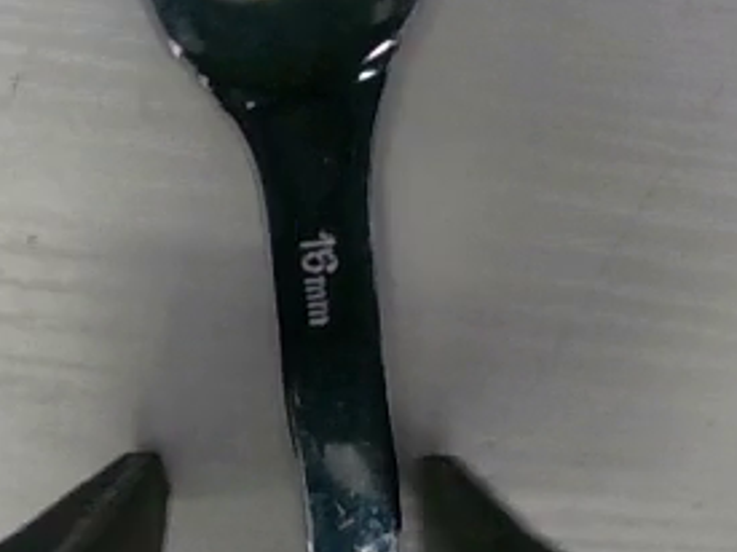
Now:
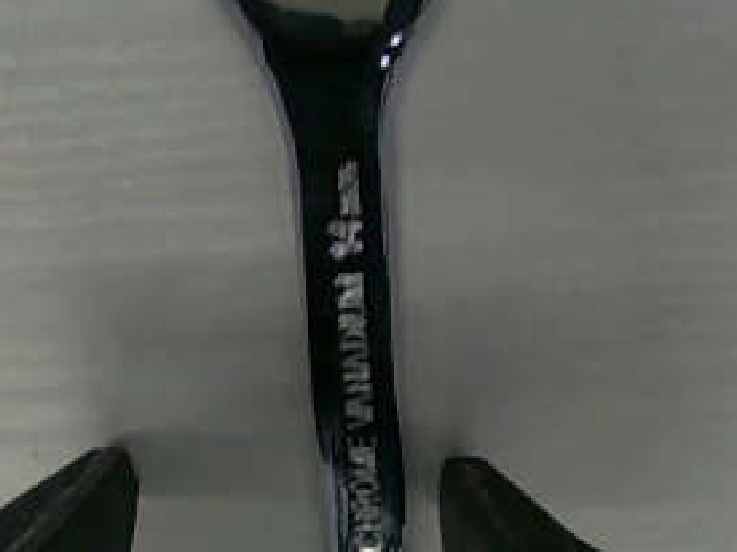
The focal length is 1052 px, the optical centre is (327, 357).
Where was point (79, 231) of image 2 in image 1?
out of view
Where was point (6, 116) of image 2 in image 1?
out of view
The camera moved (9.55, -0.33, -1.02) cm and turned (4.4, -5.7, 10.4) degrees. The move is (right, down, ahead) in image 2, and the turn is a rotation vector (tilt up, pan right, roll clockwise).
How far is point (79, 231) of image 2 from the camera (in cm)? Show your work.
Match in image 1: out of view, so can't triangulate
Depth ~ 13.5 cm
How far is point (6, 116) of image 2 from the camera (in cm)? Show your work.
Match in image 1: out of view, so can't triangulate
Depth ~ 13.0 cm
